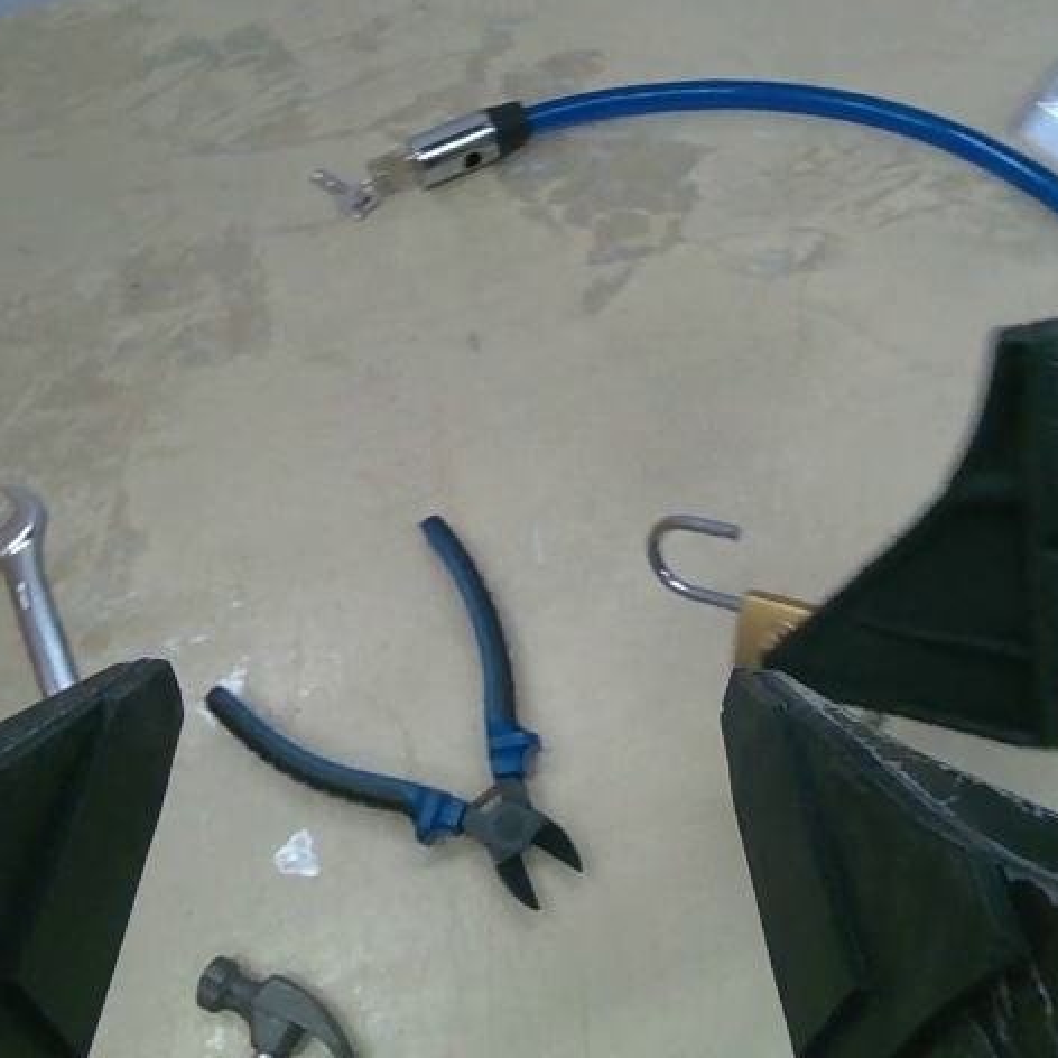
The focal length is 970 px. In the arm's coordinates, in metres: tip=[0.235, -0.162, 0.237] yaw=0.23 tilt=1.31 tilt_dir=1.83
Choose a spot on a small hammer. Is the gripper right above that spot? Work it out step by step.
Small hammer: pixel (283, 1014)
Where the gripper would land: (528, 866)
Gap right in the picture ≈ -0.083 m
Gap up in the picture ≈ -0.047 m
Picture right, in the arm's axes = (cos(yaw), sin(yaw)) = (cos(0.23), sin(0.23)) = (0.974, 0.228)
Picture up, in the arm's axes = (-sin(yaw), cos(yaw)) = (-0.228, 0.974)
Move = gap right * picture right + gap up * picture up = -0.083 * (0.974, 0.228) + (-0.047) * (-0.228, 0.974) = (-0.070, -0.065) m
New position = tip + move = (0.235, -0.162) + (-0.070, -0.065) = (0.165, -0.227) m
Length of the move = sqrt((-0.070)^2 + (-0.065)^2) = 0.096 m
Lined up (within 0.02 m)? 0.096 >= 0.02, so no
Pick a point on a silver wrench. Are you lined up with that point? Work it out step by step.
Silver wrench: pixel (5, 543)
Where the gripper would land: (528, 866)
Gap right in the picture ≈ -0.225 m
Gap up in the picture ≈ 0.135 m
Picture right, in the arm's axes = (cos(yaw), sin(yaw)) = (cos(0.23), sin(0.23)) = (0.974, 0.228)
Picture up, in the arm's axes = (-sin(yaw), cos(yaw)) = (-0.228, 0.974)
Move = gap right * picture right + gap up * picture up = -0.225 * (0.974, 0.228) + 0.135 * (-0.228, 0.974) = (-0.250, 0.080) m
New position = tip + move = (0.235, -0.162) + (-0.250, 0.080) = (-0.015, -0.082) m
Length of the move = sqrt((-0.250)^2 + 0.080^2) = 0.262 m
Lined up (within 0.02 m)? 0.262 >= 0.02, so no
